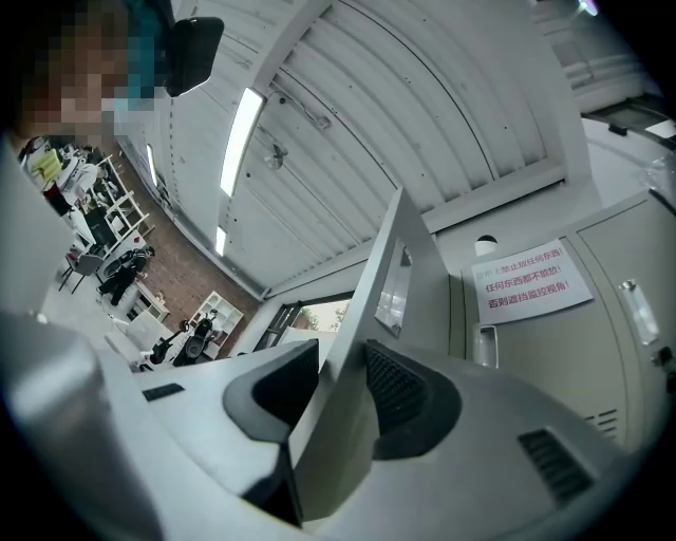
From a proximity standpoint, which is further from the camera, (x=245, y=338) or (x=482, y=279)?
(x=245, y=338)

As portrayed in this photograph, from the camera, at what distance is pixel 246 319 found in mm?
4030

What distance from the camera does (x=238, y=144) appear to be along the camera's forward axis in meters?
1.055

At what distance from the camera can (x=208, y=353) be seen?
293.2 centimetres

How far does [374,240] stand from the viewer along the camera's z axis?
5.656ft

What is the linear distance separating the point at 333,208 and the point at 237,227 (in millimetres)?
2233

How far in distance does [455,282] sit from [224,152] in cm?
266.5

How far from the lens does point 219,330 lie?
10.527 ft

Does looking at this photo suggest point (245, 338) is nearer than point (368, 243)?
No

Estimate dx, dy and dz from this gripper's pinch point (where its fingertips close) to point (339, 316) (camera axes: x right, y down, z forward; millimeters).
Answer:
(-16, 639, 1964)

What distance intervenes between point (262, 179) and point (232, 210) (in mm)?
1169

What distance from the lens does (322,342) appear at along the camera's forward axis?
6.134 feet

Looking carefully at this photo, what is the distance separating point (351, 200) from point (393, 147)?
25.45 inches

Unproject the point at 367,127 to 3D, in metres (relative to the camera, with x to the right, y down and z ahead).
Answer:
(0.200, -1.073, 1.013)

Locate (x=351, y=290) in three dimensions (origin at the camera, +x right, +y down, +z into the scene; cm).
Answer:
(13.8, 35.5, 220.6)

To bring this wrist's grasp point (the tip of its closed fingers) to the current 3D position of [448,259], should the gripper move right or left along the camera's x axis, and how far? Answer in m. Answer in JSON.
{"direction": "right", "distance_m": 0.734}

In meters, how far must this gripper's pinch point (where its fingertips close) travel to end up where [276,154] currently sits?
1.403

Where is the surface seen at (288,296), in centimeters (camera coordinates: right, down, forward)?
(-119.8, 72.6, 351.0)

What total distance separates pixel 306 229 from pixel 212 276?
11.776 feet

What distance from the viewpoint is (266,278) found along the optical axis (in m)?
3.984

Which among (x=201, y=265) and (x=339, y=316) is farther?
(x=201, y=265)

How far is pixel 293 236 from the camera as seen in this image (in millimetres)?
2323

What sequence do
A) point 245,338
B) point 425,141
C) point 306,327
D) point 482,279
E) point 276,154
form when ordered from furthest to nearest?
point 245,338 > point 306,327 > point 276,154 > point 425,141 > point 482,279

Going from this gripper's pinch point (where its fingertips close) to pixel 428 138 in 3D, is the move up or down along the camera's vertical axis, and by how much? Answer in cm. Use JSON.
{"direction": "up", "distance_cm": 97.7}

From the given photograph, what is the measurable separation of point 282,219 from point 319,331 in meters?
1.657

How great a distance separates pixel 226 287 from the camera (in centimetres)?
390.4

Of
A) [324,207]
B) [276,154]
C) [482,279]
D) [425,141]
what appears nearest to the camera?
[482,279]
